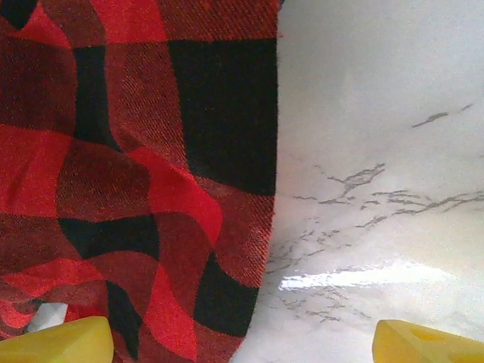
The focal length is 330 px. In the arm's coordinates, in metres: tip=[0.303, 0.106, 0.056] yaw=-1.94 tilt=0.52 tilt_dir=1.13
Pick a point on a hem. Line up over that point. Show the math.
Hem: at (272, 127)
Where the gripper would land: (302, 259)
Error right in the picture ~ -0.003 m
Error up in the picture ~ 0.053 m
Picture right, in the arm's axes = (cos(yaw), sin(yaw)) = (cos(-1.94), sin(-1.94)) = (-0.361, -0.933)
Picture up, in the arm's axes = (-sin(yaw), cos(yaw)) = (0.933, -0.361)
Move = error right * picture right + error up * picture up = -0.003 * (-0.361, -0.933) + 0.053 * (0.933, -0.361) = (0.051, -0.016) m
Goal = tip + move = (0.303, 0.106) + (0.051, -0.016) = (0.354, 0.090) m
Length of the move = sqrt(0.051**2 + (-0.016)**2) = 0.053 m
Lined up before the move (within 0.02 m)? 0.053 >= 0.02, so no
